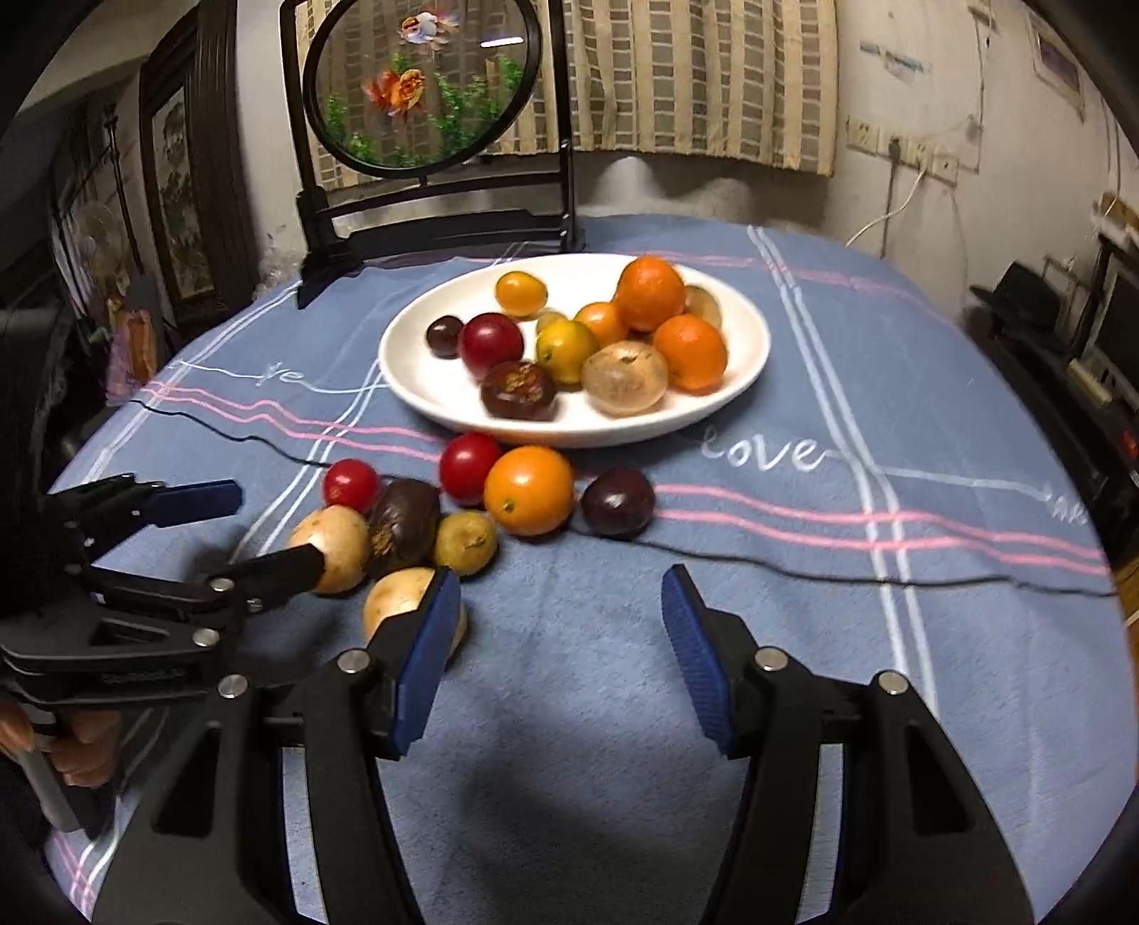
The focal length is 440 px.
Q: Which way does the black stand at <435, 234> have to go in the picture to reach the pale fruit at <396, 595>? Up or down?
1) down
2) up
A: 1)
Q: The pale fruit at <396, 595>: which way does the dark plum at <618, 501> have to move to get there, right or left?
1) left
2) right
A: 1)
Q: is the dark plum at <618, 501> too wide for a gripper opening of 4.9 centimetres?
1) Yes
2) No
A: 2)
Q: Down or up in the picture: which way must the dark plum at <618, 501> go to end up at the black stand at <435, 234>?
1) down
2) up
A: 2)
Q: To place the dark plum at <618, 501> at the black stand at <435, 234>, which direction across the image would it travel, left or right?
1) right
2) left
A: 2)
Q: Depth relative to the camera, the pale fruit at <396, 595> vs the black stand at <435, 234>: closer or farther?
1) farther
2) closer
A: 2)
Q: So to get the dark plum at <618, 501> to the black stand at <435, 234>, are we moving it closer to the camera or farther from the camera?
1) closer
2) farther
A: 2)
